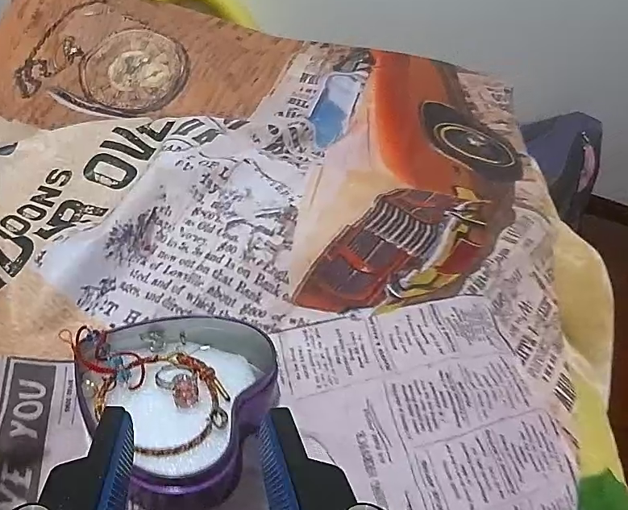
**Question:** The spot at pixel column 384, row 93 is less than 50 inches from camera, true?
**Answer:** Yes

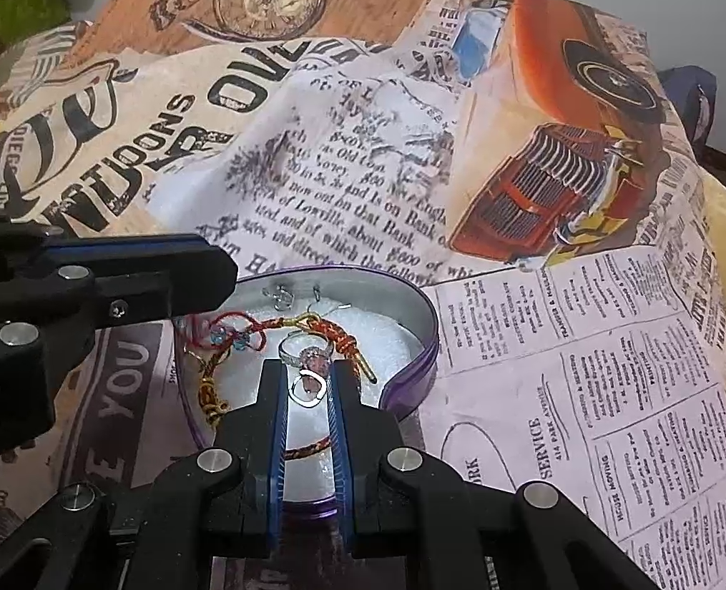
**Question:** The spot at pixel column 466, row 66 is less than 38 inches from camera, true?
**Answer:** Yes

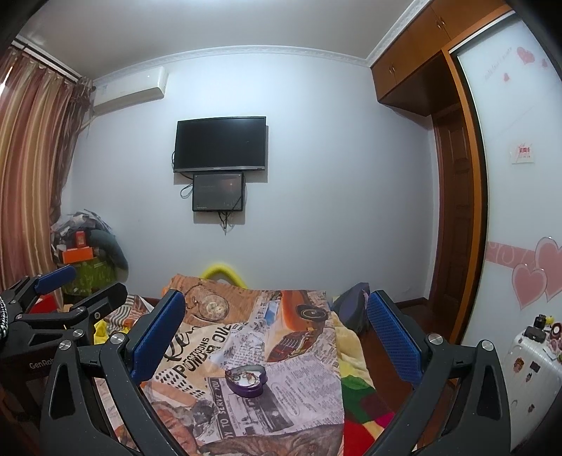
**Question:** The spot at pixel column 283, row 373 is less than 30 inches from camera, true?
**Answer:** Yes

